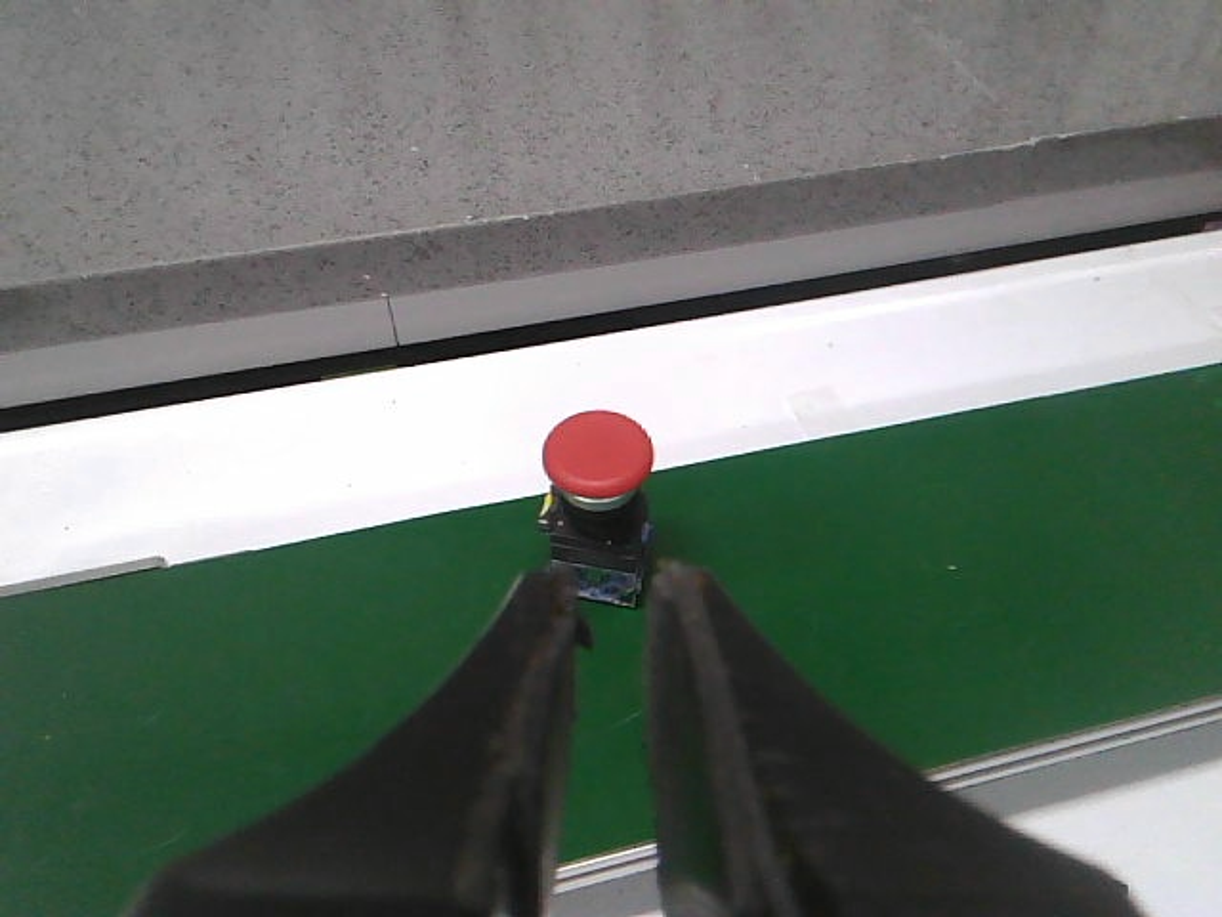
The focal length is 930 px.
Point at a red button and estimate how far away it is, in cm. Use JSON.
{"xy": [596, 453], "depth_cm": 31.5}
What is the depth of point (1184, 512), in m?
0.383
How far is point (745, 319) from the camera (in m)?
0.574
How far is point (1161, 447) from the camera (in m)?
0.407
